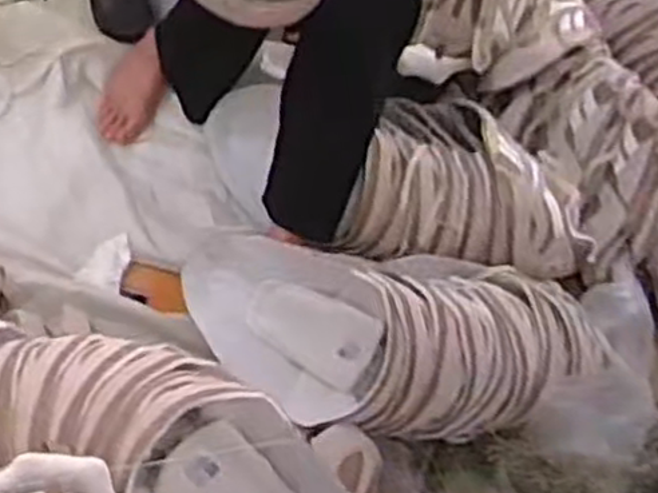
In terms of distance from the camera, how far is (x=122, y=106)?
1296 mm

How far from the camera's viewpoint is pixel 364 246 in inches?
46.06

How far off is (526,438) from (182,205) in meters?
0.523

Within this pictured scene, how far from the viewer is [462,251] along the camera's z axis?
1.163 meters

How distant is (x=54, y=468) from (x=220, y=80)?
0.801 meters

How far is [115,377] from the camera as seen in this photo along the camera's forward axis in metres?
0.660

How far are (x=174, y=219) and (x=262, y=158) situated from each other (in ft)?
0.503

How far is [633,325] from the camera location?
3.798ft

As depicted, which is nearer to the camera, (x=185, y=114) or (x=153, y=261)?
(x=153, y=261)

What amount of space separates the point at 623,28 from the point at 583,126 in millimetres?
224

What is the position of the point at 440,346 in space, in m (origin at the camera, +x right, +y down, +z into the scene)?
(0.113, 0.105, 0.984)

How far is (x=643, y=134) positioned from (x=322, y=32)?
0.480 m

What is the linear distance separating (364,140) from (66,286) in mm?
400

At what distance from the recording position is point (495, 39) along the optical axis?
1.281 meters

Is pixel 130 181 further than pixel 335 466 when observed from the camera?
Yes

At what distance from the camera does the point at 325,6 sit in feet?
3.554

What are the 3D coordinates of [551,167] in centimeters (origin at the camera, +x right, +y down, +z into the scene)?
(27.1, -9.9, 119.2)

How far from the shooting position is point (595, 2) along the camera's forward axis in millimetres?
1481

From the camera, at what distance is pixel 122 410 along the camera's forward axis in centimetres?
61.9

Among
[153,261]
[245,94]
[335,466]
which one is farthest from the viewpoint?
[245,94]

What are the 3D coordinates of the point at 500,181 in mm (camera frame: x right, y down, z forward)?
(203, -79, 1148)

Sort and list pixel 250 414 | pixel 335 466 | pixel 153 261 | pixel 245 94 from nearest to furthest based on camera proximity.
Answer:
pixel 250 414 → pixel 335 466 → pixel 153 261 → pixel 245 94
